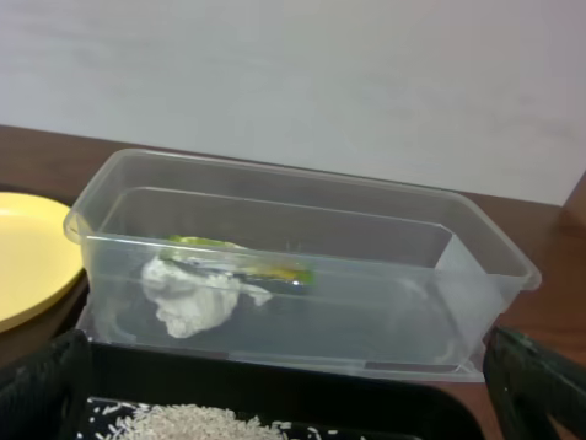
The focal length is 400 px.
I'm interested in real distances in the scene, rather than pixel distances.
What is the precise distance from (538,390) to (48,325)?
31.2cm

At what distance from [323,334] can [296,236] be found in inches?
4.51

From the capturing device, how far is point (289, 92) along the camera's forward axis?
0.566 m

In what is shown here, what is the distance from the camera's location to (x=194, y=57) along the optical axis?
535 millimetres

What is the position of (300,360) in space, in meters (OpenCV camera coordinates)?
(0.005, 0.104, 0.294)

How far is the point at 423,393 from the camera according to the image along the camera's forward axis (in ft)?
0.827

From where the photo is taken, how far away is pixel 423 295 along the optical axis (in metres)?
0.276

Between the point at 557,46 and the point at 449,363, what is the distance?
490 mm

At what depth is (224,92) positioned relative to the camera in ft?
1.840

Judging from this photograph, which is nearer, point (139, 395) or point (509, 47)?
point (139, 395)

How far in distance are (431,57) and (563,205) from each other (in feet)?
1.177

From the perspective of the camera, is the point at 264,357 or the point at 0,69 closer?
the point at 264,357

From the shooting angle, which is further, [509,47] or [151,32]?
[509,47]

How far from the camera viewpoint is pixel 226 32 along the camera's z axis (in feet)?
1.714

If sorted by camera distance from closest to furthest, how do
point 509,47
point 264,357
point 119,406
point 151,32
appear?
1. point 119,406
2. point 264,357
3. point 151,32
4. point 509,47

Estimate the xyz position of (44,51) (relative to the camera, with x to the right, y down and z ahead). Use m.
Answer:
(-0.332, -0.226, 0.518)

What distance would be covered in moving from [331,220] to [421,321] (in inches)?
4.95

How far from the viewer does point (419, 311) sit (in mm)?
285

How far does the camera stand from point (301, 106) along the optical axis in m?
0.578

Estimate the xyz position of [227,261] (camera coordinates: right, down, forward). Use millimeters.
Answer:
(-41, 26, 247)

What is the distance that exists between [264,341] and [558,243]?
18.63 inches

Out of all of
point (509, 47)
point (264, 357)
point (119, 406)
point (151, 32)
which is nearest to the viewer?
point (119, 406)

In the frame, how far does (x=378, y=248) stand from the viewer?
398 millimetres
